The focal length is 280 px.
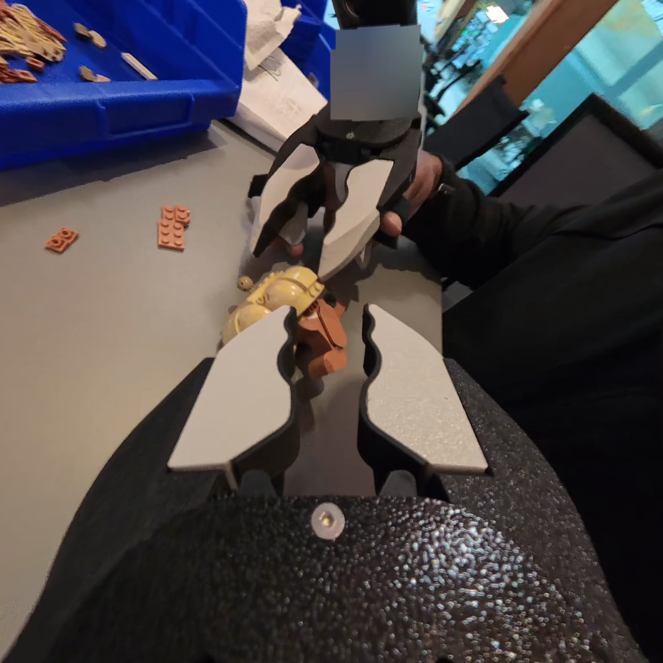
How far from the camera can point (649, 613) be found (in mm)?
131

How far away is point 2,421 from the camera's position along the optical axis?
0.121 m

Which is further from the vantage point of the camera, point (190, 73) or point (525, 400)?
point (190, 73)

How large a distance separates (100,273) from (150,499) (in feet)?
0.556

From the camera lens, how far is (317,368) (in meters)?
0.178

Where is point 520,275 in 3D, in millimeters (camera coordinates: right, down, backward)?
(198, -58, -291)

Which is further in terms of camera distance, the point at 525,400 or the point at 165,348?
the point at 525,400

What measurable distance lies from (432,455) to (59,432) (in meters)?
0.163

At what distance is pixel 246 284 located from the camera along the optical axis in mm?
215

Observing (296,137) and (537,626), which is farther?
(296,137)

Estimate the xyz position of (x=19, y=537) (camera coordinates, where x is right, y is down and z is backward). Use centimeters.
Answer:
(-12.2, 8.1, -10.9)

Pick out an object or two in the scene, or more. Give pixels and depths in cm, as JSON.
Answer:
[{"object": "blue bin", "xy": [118, 104], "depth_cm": 17.7}]

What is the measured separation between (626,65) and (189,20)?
17.958ft

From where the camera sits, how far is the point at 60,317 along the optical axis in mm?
149

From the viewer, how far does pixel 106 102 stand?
17.0cm

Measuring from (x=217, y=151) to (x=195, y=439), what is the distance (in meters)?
0.308

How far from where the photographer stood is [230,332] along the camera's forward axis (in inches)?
6.37

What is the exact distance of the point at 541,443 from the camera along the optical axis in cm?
19.6
